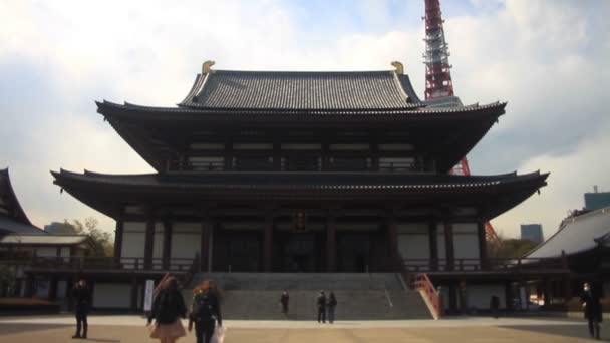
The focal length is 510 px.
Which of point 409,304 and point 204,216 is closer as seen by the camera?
point 409,304

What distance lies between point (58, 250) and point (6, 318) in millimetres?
25366

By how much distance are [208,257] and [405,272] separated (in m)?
11.3

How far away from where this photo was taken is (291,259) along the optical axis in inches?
1270

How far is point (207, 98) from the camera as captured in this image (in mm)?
36500

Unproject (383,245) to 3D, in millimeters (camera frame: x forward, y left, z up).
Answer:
(31422, -4810, -4504)

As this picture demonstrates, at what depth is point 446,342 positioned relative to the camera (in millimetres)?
13344

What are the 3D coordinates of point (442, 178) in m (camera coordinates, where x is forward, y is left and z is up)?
(30.92, -8.29, -0.39)

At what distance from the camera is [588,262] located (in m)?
37.3

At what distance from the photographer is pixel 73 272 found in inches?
1077

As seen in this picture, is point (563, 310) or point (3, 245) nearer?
point (563, 310)

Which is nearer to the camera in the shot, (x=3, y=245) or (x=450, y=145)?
(x=450, y=145)

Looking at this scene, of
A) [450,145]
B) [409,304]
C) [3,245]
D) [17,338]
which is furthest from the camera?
[3,245]

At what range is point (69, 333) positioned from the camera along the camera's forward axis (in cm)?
1566

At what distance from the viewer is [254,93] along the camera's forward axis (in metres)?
38.7

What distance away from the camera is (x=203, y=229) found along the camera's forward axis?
29.2 metres

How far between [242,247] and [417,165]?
12.1 m

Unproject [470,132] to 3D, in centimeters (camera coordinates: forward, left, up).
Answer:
(3186, -1022, 239)

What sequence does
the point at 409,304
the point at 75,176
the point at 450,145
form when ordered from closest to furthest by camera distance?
the point at 409,304 → the point at 75,176 → the point at 450,145

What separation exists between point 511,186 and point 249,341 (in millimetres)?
19133

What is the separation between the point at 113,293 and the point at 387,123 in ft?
61.0

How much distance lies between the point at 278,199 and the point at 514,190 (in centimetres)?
1301

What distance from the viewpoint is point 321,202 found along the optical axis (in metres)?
29.3
